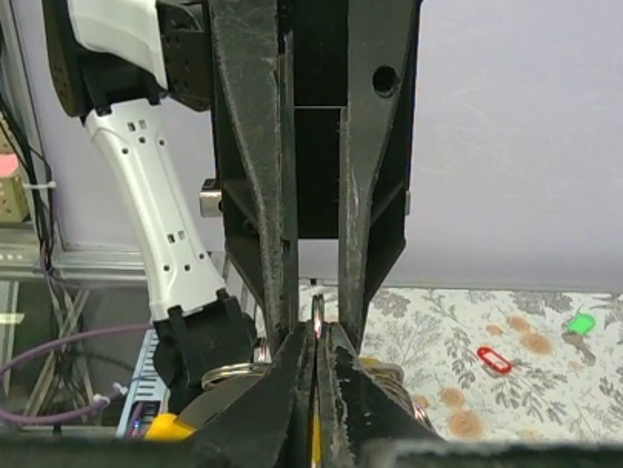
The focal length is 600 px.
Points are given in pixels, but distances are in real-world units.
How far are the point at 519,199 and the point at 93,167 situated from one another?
59.1cm

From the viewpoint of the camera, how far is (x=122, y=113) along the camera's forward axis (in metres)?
0.533

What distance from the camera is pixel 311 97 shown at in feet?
0.656

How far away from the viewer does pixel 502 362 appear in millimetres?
719

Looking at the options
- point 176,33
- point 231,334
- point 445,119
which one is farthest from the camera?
point 445,119

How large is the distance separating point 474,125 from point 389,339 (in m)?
0.302

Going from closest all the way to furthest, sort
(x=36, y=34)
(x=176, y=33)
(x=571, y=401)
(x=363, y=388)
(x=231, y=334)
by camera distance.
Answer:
1. (x=363, y=388)
2. (x=176, y=33)
3. (x=231, y=334)
4. (x=571, y=401)
5. (x=36, y=34)

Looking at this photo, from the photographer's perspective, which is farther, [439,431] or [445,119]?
[445,119]

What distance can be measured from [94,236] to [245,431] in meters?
0.849

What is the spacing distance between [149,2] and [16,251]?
2.030 ft

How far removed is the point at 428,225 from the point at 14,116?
0.568 meters

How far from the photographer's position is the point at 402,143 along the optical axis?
209mm

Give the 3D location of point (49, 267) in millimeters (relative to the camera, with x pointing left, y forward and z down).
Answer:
(364, 842, 47)

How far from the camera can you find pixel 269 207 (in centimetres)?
16.8

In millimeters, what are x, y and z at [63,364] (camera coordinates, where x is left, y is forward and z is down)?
(286, 692, 151)

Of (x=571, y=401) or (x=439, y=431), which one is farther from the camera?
(x=571, y=401)

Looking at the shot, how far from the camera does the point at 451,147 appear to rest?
812mm

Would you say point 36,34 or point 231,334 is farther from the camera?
point 36,34

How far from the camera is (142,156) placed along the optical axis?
537mm

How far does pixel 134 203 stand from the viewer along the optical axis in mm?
534

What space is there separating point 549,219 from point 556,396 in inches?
11.48

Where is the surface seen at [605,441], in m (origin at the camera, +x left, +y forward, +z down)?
(-0.315, 0.628, 0.222)

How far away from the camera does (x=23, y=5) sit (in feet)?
2.310
